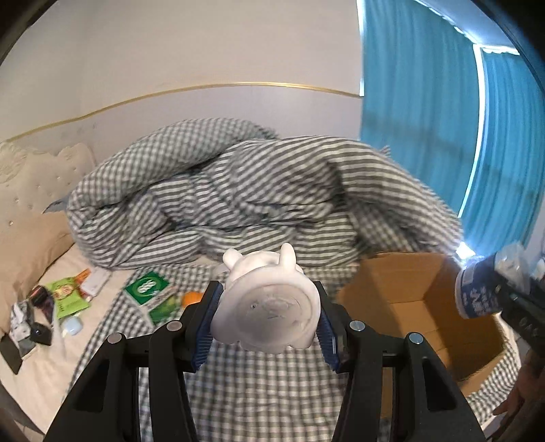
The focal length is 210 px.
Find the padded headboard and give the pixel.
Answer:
[24,211]

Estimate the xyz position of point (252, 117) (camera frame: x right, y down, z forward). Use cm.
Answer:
(-7.4, -70.7, 115.3)

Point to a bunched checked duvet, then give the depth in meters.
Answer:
(238, 197), 0.490 meters

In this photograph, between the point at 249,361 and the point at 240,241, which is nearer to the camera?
the point at 249,361

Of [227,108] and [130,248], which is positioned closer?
[130,248]

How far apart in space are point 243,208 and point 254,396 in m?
0.407

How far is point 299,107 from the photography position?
1.123 m

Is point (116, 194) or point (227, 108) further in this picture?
point (227, 108)

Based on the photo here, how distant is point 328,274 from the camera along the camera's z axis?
0.523 metres

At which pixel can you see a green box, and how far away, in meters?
(146, 287), 0.388 meters

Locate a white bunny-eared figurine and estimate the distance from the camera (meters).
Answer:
[267,315], 0.090 meters

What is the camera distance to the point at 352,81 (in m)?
1.009

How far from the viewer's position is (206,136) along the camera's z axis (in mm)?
493

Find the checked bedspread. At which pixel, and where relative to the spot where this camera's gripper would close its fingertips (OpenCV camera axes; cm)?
(266, 384), offset (0.3, 22.5, 16.1)

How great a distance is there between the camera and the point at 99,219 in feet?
1.311

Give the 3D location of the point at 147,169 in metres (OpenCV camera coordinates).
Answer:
(-0.274, -0.149, 0.423)

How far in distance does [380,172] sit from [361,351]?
41.9 centimetres

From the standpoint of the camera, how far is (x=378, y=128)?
1.211 meters

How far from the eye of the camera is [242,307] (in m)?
0.088

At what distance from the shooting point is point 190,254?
1.795 feet

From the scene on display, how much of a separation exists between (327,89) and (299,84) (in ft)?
0.603

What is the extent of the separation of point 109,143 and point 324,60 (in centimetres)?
158.8

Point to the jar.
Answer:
(477, 294)
